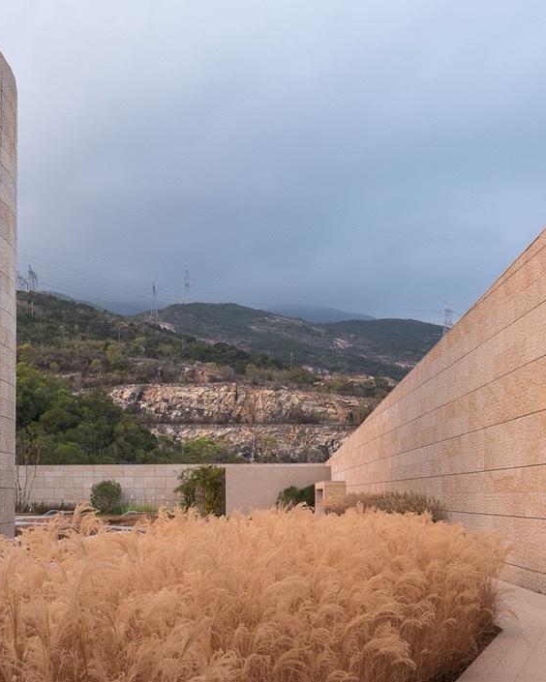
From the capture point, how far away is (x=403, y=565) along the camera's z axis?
7.12 metres

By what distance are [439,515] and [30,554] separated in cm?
1425

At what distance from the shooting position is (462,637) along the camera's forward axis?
7260 millimetres

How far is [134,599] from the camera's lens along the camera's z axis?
3.92 meters

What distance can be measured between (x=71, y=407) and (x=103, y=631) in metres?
49.5

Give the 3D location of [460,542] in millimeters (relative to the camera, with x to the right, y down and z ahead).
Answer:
(1600, 1674, 8416)

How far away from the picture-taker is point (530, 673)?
6992 mm

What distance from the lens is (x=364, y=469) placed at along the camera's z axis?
1397 inches

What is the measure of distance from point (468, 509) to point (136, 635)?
517 inches

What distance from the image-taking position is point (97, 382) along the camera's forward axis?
2554 inches

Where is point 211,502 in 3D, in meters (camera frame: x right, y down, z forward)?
(-1.94, 4.93, 30.81)

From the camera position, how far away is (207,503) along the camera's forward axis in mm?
30908

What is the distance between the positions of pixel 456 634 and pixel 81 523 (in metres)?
3.01

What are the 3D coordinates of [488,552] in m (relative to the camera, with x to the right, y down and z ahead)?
(1.90, 1.82, 8.70)

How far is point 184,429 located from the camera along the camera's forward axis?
65284 millimetres

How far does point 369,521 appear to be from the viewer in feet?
29.3

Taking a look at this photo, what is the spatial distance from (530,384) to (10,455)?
1179 cm
